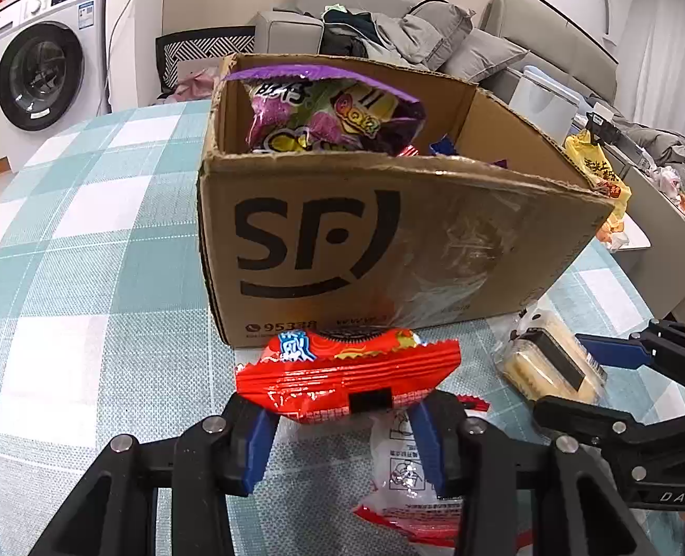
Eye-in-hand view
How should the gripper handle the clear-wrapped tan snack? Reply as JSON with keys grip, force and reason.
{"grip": "close on the sides of the wrapper", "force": "light", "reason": "the contents look soft and could get crushed"}
Work out how far the point at (286, 159) is from the camera's viewpoint. Give it in millimetres.
92 millimeters
distance from the point at (520, 246) to the red snack packet at (353, 376)? Give it in millimetres.
120 millimeters
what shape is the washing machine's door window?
It's round.
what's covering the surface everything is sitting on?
It's a checked tablecloth in teal and white.
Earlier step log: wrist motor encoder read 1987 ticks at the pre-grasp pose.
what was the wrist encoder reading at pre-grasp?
1987 ticks
